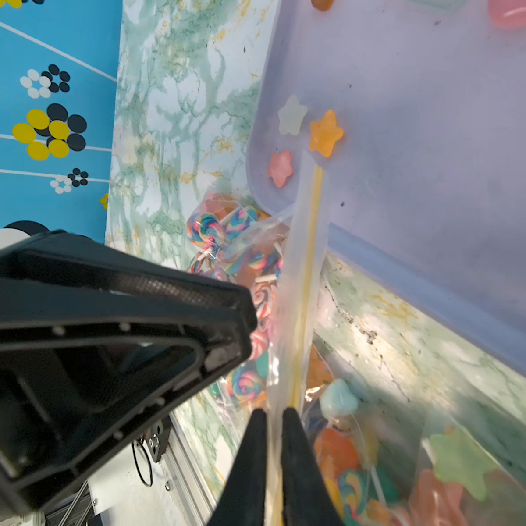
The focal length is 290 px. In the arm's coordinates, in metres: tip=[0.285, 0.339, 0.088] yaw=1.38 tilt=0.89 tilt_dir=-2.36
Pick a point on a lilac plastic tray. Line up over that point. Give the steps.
Lilac plastic tray: at (499, 163)
Where the gripper would land: (379, 362)
Gap right in the image ≈ 0.049 m
Gap up in the image ≈ 0.084 m
Image right, in the arm's axes = (cos(yaw), sin(yaw)) = (cos(1.38), sin(1.38)) = (0.190, 0.982)
Image up, in the arm's axes = (-sin(yaw), cos(yaw)) = (-0.982, 0.190)
Move = gap right × image right + gap up × image up = 0.049 × (0.190, 0.982) + 0.084 × (-0.982, 0.190) = (-0.073, 0.064) m
Goal = tip + move = (0.285, 0.339) + (-0.073, 0.064) = (0.212, 0.403) m
Length of the move = √((-0.073)² + 0.064²) = 0.097 m
Lined up to begin with (within 0.02 m)? 0.097 ≥ 0.02, so no
